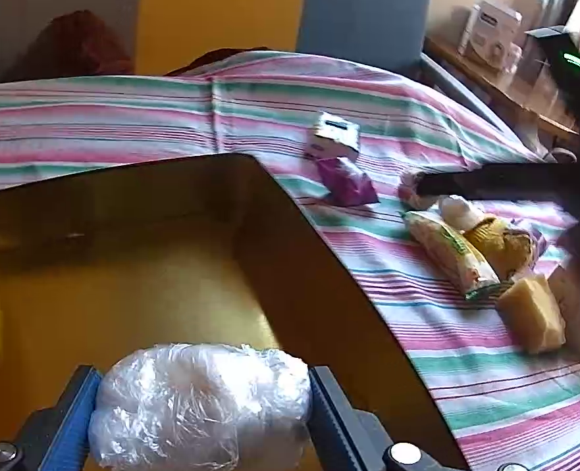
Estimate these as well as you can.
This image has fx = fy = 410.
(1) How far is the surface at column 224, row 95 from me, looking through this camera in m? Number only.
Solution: 0.460
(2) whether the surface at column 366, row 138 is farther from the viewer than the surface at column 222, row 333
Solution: yes
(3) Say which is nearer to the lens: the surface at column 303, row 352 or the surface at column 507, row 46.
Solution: surface at column 303, row 352
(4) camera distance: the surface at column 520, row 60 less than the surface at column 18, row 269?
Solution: no
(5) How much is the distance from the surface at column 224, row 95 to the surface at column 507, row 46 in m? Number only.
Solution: 1.157
